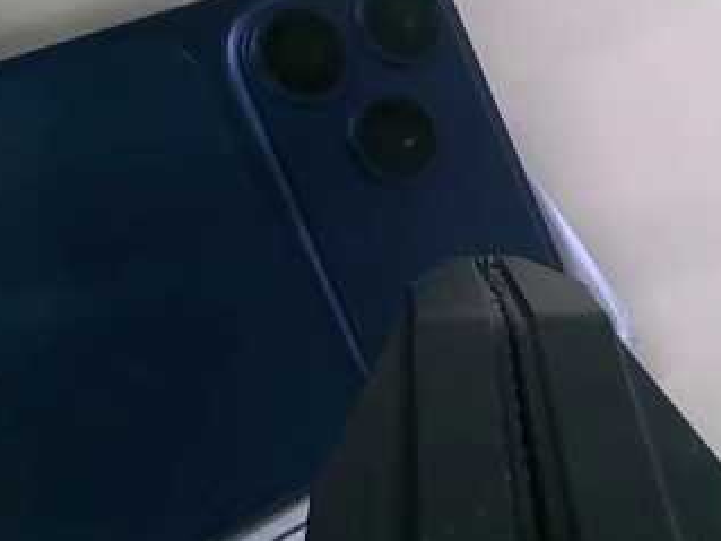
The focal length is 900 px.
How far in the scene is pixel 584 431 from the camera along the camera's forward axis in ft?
0.212

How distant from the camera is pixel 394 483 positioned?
6.3 cm

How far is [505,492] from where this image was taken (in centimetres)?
6.1

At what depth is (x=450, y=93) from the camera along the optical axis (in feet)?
0.564

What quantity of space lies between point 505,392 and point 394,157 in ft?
0.327

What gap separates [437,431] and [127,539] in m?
0.077

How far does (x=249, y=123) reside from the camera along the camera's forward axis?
0.155 meters

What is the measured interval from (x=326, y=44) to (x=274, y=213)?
0.121 feet

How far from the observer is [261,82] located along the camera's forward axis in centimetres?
15.8

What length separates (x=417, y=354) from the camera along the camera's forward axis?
0.071 meters

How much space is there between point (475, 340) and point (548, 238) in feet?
0.351

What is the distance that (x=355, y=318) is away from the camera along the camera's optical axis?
15.1 centimetres

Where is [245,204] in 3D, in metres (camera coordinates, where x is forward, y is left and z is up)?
(0.149, 0.019, 0.011)

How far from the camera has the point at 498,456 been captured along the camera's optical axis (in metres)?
0.063

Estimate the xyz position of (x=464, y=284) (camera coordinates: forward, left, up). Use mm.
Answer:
(83, -10, -1)

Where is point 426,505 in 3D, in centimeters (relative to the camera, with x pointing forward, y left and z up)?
(6.0, -0.4, -1.6)

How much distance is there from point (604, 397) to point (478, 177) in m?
0.104
